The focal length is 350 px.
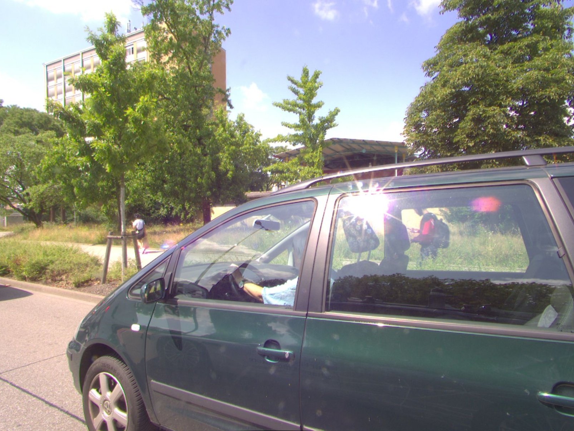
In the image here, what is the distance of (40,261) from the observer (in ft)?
29.6

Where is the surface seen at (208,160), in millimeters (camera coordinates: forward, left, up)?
(18737, 4213, 2801)

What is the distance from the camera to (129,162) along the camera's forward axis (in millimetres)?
7916

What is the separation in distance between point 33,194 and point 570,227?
103 feet

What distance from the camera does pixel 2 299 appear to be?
6.98 metres

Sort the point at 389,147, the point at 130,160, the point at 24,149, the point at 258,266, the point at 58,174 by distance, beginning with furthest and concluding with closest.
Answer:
the point at 389,147
the point at 24,149
the point at 58,174
the point at 130,160
the point at 258,266

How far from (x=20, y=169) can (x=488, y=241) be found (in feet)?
112

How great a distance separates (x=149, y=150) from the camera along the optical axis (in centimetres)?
808

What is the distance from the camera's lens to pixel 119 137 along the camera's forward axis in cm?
789

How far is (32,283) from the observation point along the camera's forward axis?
8188 mm

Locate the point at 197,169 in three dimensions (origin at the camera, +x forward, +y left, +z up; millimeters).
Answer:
(18958, 4869, 2382)

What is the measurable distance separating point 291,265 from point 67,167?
18501mm

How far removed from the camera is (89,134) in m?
7.22

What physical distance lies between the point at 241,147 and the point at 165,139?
10.3m

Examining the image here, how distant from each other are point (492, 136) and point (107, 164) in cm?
1224

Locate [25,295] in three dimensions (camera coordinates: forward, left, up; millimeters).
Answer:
(7309, 5595, -1649)

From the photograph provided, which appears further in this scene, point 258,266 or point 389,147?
point 389,147

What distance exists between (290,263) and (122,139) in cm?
650

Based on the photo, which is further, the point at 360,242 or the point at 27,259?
the point at 27,259

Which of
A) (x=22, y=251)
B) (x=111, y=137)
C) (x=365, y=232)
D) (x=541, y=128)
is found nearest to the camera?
(x=365, y=232)

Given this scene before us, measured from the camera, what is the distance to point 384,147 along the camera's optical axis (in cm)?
4131

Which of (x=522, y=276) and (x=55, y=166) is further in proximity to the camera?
(x=55, y=166)

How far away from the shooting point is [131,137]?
7422mm
